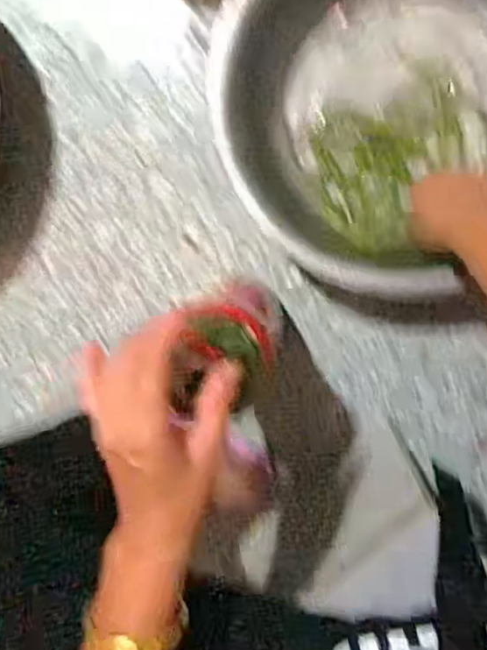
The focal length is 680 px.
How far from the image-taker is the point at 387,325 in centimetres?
73.3

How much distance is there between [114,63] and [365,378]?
429mm

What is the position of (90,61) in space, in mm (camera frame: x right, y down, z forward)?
(-162, -279, 707)

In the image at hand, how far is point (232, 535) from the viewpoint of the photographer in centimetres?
70.3

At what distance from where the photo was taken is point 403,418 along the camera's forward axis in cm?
74.5

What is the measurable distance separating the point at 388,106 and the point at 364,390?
297mm

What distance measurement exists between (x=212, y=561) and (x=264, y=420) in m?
0.158

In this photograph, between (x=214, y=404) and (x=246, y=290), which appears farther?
(x=246, y=290)

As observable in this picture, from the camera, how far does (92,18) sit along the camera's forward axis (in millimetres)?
705

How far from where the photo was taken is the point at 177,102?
2.344ft

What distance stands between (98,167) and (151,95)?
0.095 meters

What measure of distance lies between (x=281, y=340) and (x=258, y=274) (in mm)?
75

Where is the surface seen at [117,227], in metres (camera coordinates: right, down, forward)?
(-0.136, -0.106, 0.729)

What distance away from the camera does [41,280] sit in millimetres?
748

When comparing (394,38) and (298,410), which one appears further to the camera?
(298,410)

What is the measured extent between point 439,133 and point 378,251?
0.133 m

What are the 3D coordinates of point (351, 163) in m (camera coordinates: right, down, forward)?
(0.111, -0.167, 0.700)

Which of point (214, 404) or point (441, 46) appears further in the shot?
point (441, 46)

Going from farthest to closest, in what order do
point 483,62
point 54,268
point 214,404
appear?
point 54,268, point 483,62, point 214,404

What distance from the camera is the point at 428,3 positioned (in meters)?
0.671

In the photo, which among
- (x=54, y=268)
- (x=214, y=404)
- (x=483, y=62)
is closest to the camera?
(x=214, y=404)

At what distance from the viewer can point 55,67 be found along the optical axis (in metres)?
0.700

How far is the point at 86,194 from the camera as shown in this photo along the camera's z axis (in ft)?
2.369
